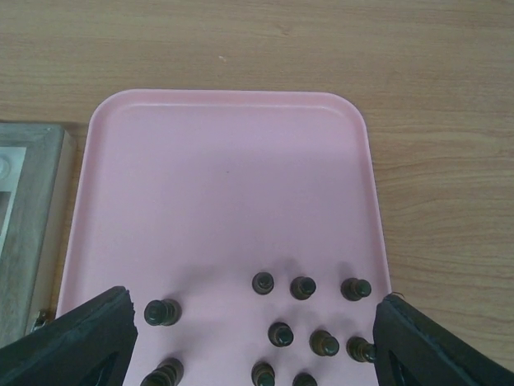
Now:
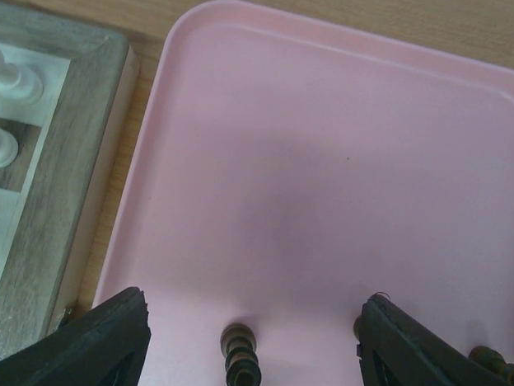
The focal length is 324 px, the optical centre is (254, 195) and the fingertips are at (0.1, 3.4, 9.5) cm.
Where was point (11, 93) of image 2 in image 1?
out of view
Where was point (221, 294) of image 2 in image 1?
[152, 281]
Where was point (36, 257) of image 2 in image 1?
[15, 275]
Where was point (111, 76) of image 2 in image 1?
[54, 151]
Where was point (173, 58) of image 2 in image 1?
[97, 133]
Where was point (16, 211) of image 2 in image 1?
out of view
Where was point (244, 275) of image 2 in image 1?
[166, 264]
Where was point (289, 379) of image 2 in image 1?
[210, 331]
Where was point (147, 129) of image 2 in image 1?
[84, 180]
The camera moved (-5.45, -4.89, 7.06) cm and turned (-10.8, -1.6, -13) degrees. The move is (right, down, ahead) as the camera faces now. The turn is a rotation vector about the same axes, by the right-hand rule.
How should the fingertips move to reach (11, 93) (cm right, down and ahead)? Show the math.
Same point in image 1: out of view, so can't triangulate
Depth by eye ≈ 13.7 cm
Right of the camera ≈ -10.4 cm
Down from the camera ≈ -4.4 cm
From the fingertips = (right, down, depth) - fingertips = (-10.4, -4.4, 13.7) - (0.1, 3.4, 9.5) = (-10.5, -7.8, 4.2) cm
Between the fingers? no
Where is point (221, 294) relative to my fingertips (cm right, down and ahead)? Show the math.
Same point in image 1: (152, 281)
Lens distortion: small
Without the rotation = (152, 281) rotated by (10.8, 1.6, 13) degrees = (155, 195)
Disparity in y = 195 - 294 = -99 px
Pixels from centre = 195 - 195 = 0 px
Depth = (focal length * move down - pixels from centre * move ahead) / disparity = (324 * (-4.89) - 0 * 7.06) / (-99) = (-1584.36 - 0) / (-99) = -1584.36 / (-99) = 16.0 cm
Right of the camera = (x - centre x) * depth / focal length = (221 - 254) * 16.0 / 324 = -1.6 cm
Down from the camera = (y - centre y) * depth / focal length = (294 - 195) * 16.0 / 324 = 4.9 cm
From the fingertips = (right, down, depth) - fingertips = (-1.6, 4.9, 16.0) - (0.1, 3.4, 9.5) = (-1.7, 1.5, 6.5) cm
Between the fingers? no
